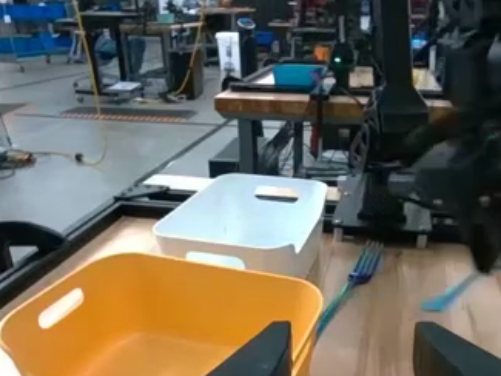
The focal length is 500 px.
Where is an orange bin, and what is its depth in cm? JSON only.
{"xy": [116, 339], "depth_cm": 43.8}
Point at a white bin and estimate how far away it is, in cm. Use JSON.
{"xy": [245, 224], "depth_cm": 52.8}
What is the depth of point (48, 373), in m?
0.37
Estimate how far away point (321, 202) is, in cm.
57.3
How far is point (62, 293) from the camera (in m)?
0.39
